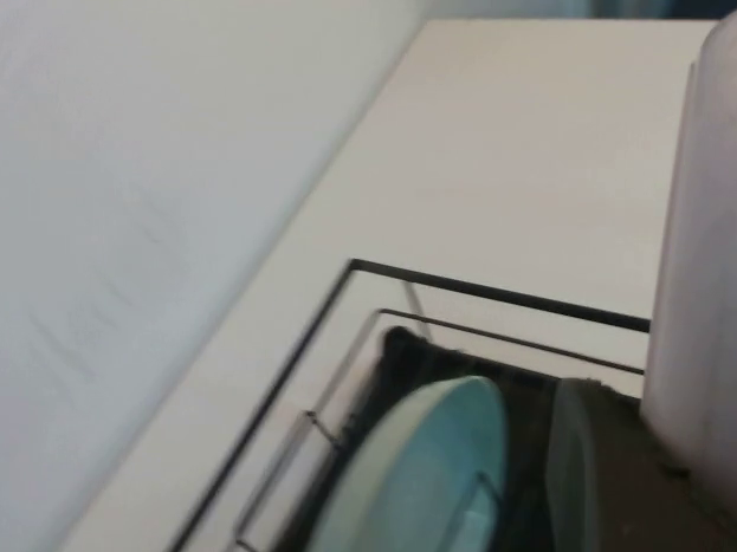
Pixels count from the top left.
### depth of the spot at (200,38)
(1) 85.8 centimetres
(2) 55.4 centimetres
2

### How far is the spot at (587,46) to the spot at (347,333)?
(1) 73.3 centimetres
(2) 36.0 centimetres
2

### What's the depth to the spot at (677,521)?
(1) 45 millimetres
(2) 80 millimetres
2

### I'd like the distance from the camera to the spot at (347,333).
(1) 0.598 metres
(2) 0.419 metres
1

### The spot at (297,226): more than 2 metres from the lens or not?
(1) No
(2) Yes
1

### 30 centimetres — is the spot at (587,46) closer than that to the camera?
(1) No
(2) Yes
1

